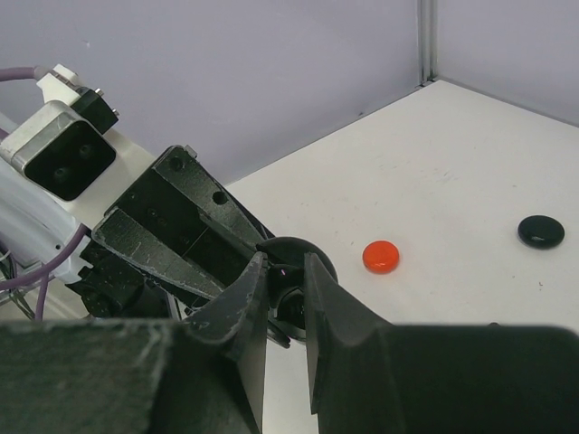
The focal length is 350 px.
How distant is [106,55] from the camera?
22.94 inches

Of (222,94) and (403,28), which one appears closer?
(222,94)

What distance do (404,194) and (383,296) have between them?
19.4 cm

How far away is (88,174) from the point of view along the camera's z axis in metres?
0.199

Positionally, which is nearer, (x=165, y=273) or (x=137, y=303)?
(x=165, y=273)

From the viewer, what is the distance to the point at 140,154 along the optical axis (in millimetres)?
217

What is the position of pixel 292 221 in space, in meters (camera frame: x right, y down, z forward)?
(0.003, 0.002, 0.596)

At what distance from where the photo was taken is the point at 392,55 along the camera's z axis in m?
0.809

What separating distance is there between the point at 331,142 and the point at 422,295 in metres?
0.401

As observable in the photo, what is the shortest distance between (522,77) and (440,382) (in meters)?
0.786

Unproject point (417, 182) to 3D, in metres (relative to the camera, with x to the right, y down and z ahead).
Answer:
(0.210, -0.062, 0.583)

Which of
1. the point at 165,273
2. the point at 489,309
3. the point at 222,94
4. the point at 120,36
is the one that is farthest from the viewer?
the point at 222,94

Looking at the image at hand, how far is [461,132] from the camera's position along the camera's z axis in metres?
0.645

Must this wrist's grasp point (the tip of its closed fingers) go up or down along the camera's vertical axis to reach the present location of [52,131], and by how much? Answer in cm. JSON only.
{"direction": "up", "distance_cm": 6.2}

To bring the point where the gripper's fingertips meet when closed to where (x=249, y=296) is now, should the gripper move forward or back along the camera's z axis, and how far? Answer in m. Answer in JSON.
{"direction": "back", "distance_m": 0.052}

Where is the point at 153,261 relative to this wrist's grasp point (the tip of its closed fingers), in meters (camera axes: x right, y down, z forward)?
(-0.074, 0.005, 0.043)

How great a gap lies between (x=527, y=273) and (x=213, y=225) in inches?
15.75

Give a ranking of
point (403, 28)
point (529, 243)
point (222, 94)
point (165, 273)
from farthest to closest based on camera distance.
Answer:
point (403, 28) → point (222, 94) → point (529, 243) → point (165, 273)

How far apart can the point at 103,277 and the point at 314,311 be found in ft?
1.291

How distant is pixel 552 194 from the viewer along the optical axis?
1.613 feet

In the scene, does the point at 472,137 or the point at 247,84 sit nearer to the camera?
the point at 472,137

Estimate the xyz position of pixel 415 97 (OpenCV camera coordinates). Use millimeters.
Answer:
(277, -272, 777)

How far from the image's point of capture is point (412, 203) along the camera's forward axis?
0.552m

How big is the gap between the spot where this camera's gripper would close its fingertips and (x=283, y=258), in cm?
2.0

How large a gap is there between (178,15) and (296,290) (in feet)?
1.983

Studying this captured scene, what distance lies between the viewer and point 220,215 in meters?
0.201

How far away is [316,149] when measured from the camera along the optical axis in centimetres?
73.1
